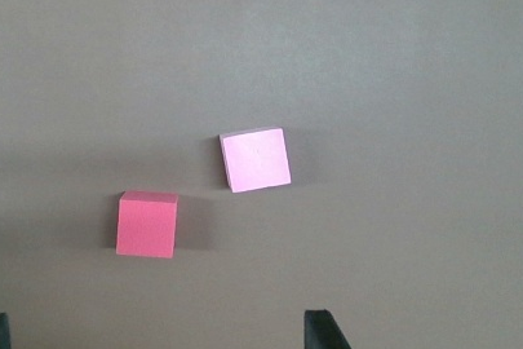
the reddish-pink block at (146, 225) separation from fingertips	0.37m.
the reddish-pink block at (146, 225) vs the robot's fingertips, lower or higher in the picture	Higher.
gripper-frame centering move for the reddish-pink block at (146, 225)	0.03m left; 0.08m down.
